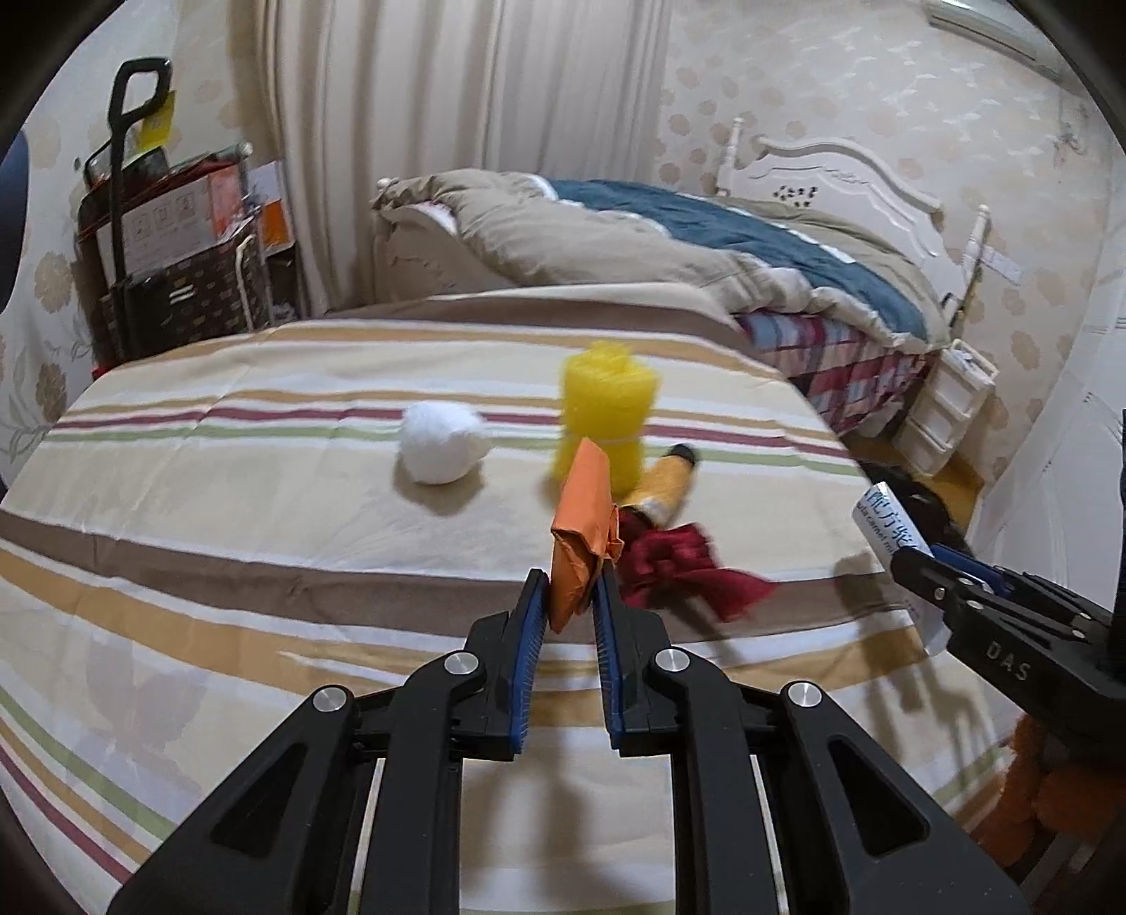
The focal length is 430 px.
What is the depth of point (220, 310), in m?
0.72
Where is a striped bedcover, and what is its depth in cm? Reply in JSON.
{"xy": [217, 541], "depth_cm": 17.1}
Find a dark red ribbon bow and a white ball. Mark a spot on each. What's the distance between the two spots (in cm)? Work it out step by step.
Dark red ribbon bow: pixel (659, 560), depth ≈ 18.1 cm
White ball: pixel (443, 440), depth ≈ 19.9 cm
Offset across the image ≈ 11.2 cm
Depth offset = 19.9 − 18.1 = 1.8 cm
Total distance = √(offset across the image² + depth offset²) = √(11.2² + 1.8²) = 11.3 cm
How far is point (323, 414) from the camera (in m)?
0.25
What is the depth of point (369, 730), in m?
0.06
